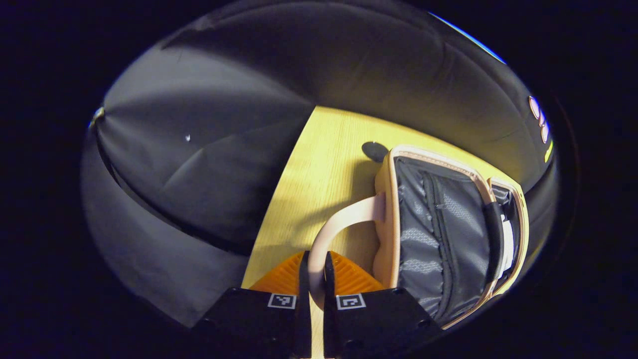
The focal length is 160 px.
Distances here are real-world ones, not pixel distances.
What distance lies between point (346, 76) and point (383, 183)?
224mm

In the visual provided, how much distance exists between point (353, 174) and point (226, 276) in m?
0.367

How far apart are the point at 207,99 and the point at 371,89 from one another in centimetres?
31.4

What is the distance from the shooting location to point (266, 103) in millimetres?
286

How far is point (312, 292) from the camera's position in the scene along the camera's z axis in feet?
0.310

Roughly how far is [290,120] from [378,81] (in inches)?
9.00

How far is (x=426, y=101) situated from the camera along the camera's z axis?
234mm

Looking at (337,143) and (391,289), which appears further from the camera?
(337,143)

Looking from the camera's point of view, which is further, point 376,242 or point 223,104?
point 223,104

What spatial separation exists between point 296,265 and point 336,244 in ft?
0.272

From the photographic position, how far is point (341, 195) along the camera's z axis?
0.227 meters

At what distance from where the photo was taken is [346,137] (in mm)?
302

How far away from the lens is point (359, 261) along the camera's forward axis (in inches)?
6.73

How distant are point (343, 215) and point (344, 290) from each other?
0.080 m

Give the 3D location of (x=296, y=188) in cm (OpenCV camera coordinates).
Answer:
(-3.7, 0.9, 22.6)

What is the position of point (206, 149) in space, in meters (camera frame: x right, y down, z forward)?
(-0.278, -0.090, 0.306)

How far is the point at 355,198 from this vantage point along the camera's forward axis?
0.743 feet

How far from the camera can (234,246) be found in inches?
11.27

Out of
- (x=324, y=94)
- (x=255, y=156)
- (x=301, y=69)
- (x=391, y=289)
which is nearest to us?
(x=391, y=289)

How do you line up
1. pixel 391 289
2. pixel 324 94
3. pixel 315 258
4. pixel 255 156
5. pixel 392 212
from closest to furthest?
pixel 391 289
pixel 315 258
pixel 392 212
pixel 324 94
pixel 255 156

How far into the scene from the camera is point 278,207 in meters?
0.206

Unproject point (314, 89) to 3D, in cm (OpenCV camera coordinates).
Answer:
(-1.6, -21.8, 28.1)

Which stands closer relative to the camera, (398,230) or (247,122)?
(398,230)
